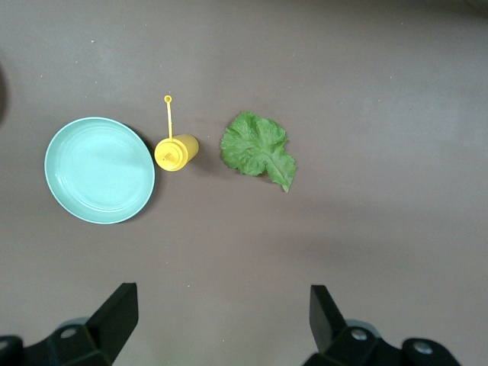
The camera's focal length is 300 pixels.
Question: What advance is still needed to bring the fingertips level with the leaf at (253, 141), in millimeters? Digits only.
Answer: 381

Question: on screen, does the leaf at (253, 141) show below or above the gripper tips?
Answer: above

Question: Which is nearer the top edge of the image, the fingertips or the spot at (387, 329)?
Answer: the fingertips

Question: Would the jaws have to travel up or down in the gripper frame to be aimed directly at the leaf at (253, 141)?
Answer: up

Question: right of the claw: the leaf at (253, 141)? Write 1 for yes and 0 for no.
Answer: 1

